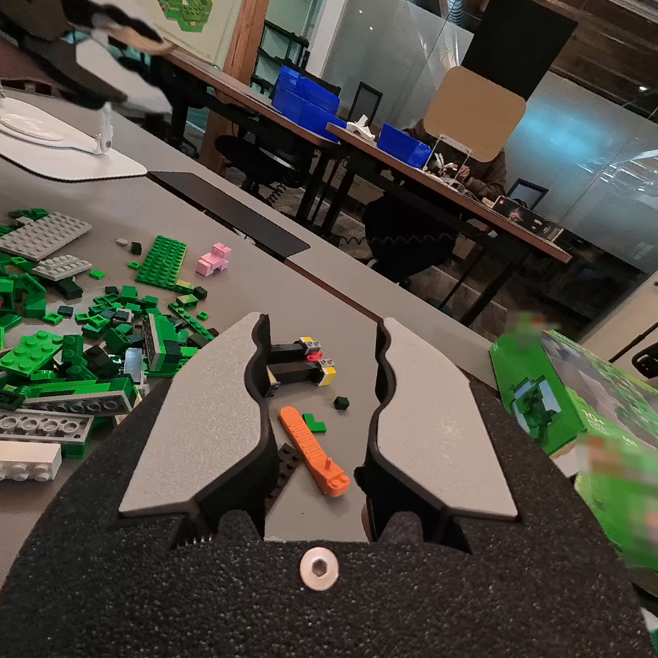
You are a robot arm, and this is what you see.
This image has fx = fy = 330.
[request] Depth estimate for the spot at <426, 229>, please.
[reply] 1658 mm
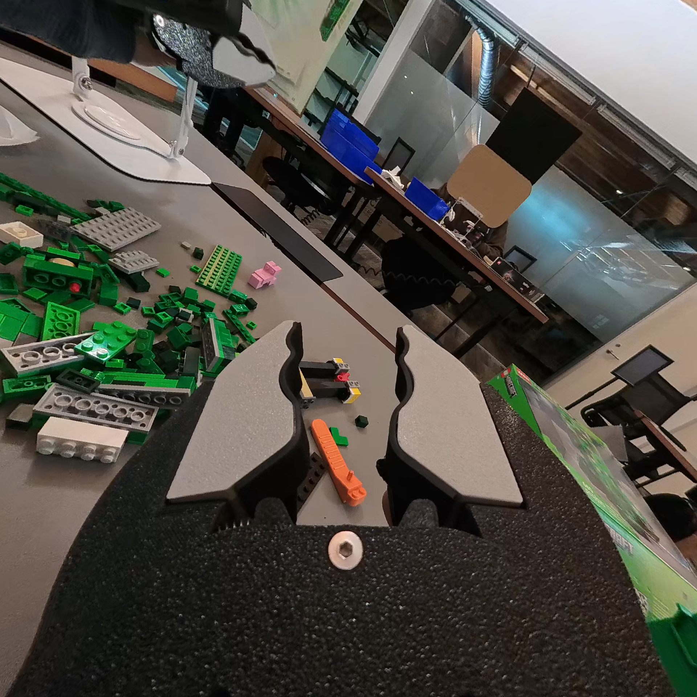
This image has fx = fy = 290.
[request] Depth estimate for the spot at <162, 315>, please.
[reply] 229 mm
